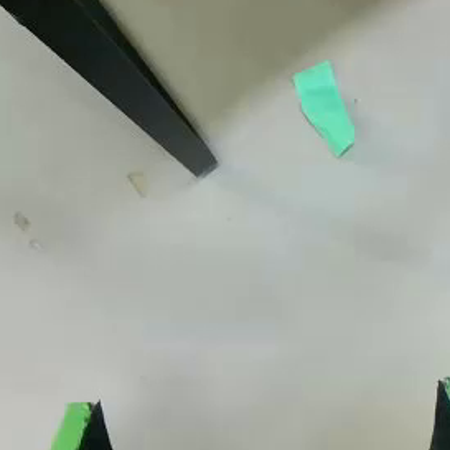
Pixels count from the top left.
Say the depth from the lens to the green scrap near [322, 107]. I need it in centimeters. 24.6 cm
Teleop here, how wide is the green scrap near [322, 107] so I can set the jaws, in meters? 0.018 m
